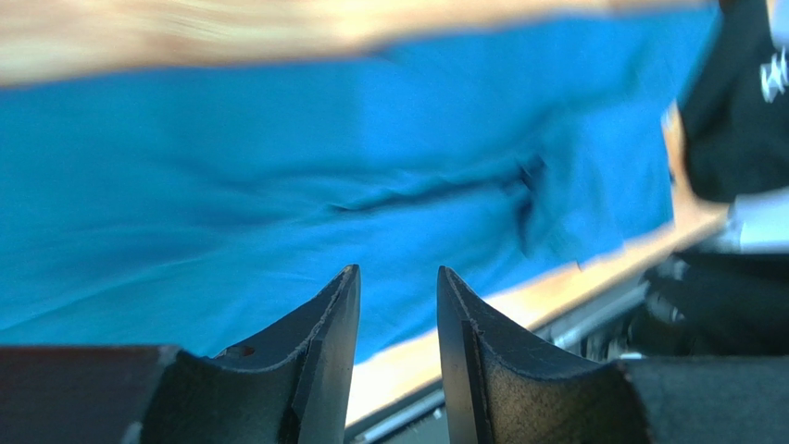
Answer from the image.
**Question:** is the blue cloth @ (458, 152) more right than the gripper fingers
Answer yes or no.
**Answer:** Yes.

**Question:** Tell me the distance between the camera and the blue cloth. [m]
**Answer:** 0.277 m.

